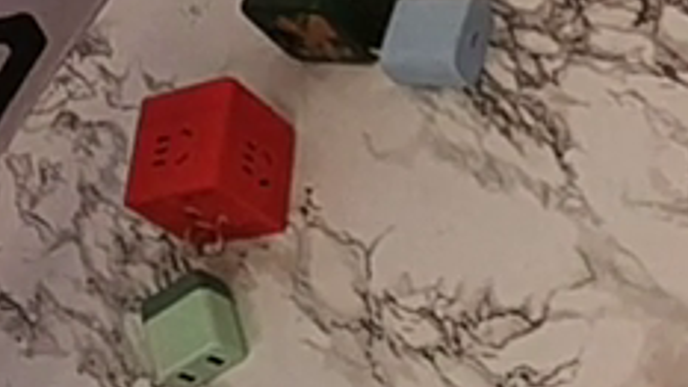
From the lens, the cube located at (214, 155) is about 47 centimetres away.
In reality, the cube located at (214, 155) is 8 centimetres wide.
